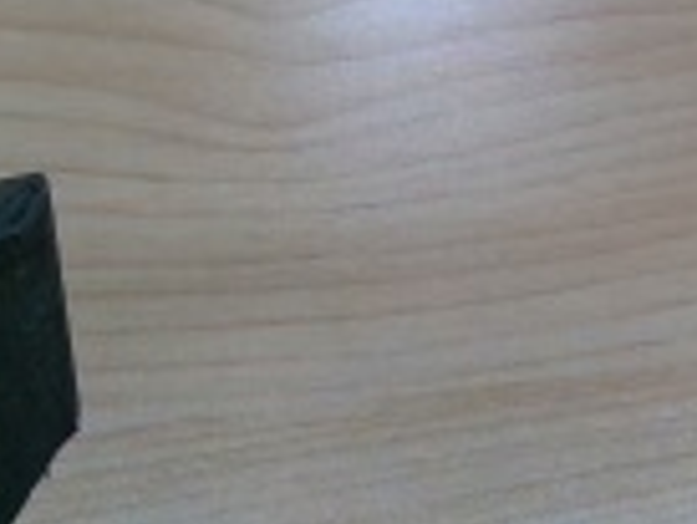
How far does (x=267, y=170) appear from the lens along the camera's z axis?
163 millimetres

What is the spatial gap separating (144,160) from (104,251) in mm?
17

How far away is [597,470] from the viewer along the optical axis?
0.137 metres

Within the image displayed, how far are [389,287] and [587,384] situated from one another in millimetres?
30

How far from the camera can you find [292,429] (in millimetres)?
137

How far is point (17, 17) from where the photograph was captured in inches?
7.01

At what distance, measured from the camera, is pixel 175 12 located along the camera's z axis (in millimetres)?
183

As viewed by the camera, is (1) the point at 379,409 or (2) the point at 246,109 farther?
(2) the point at 246,109

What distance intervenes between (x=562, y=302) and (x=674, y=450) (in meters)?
0.026

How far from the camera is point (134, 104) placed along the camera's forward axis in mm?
169

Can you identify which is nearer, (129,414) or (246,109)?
(129,414)

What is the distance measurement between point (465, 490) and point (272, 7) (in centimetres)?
9.1

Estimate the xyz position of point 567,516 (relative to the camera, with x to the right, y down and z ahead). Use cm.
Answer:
(2.7, 3.1, 13.3)

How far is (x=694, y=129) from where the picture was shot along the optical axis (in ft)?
0.586

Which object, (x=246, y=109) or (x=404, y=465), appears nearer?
(x=404, y=465)

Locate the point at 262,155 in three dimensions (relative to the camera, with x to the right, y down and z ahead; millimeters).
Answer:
(-12, -16, 165)

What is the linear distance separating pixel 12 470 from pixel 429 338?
0.228ft

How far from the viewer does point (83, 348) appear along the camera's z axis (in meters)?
0.142

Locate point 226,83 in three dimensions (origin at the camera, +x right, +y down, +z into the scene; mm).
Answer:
(-18, -28, 173)

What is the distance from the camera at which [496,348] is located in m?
0.147

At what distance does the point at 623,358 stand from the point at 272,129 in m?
0.062
